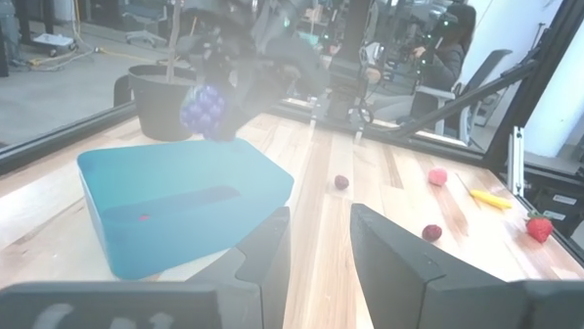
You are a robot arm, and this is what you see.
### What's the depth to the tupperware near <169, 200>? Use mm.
The tupperware near <169, 200> lies at roughly 371 millimetres from the camera.

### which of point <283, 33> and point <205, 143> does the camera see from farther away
When point <283, 33> and point <205, 143> are compared by camera distance, the farther is point <205, 143>.

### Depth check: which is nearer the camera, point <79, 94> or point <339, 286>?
For point <79, 94> versus point <339, 286>, closer to the camera is point <339, 286>.

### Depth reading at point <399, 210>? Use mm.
The camera sees point <399, 210> at a depth of 481 millimetres.

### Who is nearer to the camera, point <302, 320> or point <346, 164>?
Of point <302, 320> and point <346, 164>, the shallower in depth is point <302, 320>.

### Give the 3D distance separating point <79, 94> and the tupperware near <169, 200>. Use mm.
The tupperware near <169, 200> lies at a distance from point <79, 94> of about 3035 millimetres.

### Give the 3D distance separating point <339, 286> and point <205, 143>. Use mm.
Measured in 3D, the distance from point <339, 286> to point <205, 143> is 223 millimetres.

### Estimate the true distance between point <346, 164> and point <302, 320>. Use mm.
Straight-line distance, point <346, 164> to point <302, 320>: 358 millimetres.

